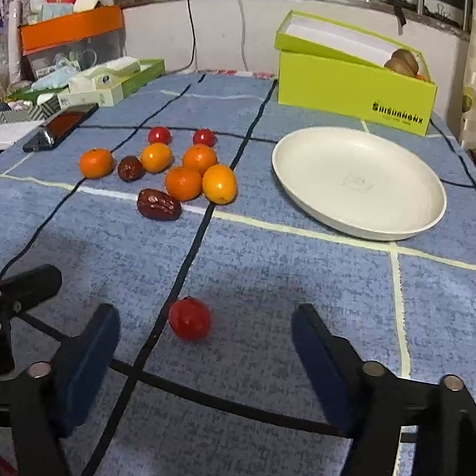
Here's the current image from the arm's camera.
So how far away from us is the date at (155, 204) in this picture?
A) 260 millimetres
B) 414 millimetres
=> A
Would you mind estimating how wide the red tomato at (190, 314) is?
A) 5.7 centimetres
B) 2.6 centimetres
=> B
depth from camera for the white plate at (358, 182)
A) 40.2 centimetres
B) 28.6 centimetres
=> B
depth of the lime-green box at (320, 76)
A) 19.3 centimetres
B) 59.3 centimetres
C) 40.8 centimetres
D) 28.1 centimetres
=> C
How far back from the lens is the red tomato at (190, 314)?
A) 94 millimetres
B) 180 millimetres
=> B
